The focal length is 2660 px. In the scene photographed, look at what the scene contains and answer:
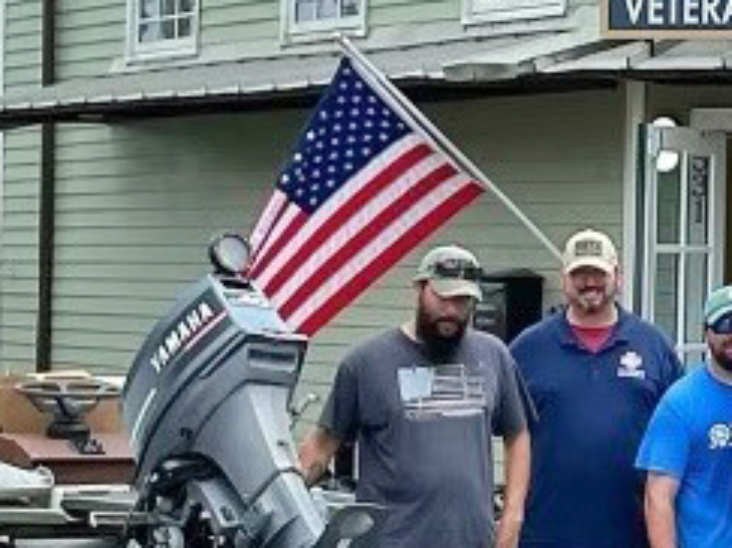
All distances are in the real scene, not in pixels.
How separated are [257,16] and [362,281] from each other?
5.52m

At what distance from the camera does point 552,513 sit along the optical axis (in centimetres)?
867

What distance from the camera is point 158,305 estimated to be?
18.1 meters

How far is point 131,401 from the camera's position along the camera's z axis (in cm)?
838

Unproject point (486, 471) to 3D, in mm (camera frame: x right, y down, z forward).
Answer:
(379, 622, 8359)

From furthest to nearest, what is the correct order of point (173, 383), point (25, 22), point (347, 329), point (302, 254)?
point (25, 22) > point (347, 329) > point (302, 254) > point (173, 383)

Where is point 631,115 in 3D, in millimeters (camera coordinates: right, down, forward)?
(1359, -812, 13612)

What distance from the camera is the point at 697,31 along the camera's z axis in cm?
1273

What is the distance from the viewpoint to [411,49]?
15119mm

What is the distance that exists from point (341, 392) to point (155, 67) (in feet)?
33.0

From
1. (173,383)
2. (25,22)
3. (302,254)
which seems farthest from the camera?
(25,22)

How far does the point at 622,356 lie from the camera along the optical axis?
28.8 ft

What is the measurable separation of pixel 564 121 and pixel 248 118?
11.1 feet

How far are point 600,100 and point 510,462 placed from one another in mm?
5800

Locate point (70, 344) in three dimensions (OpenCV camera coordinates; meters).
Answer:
(-2.11, 0.51, 19.25)

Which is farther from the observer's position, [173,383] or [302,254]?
[302,254]

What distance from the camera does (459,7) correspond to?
604 inches

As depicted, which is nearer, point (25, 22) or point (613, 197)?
point (613, 197)

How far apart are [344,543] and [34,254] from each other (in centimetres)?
1213

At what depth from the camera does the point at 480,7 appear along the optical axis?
1514 centimetres

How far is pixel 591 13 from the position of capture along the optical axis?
14.3 meters

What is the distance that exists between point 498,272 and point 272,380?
6584 mm
